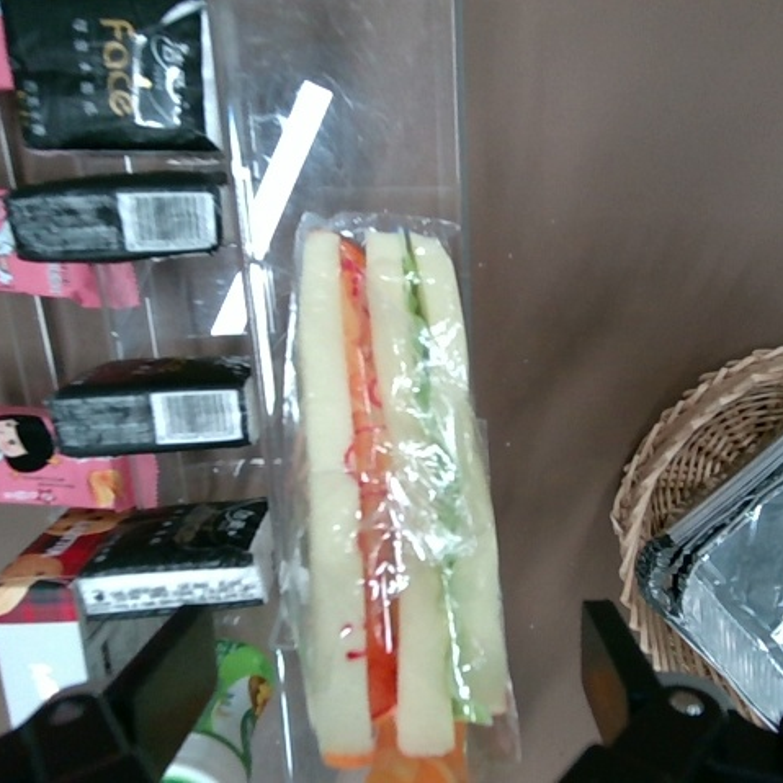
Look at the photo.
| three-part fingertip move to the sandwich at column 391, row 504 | 0.1 inches left, 1.0 inches up, 0.2 inches forward. |
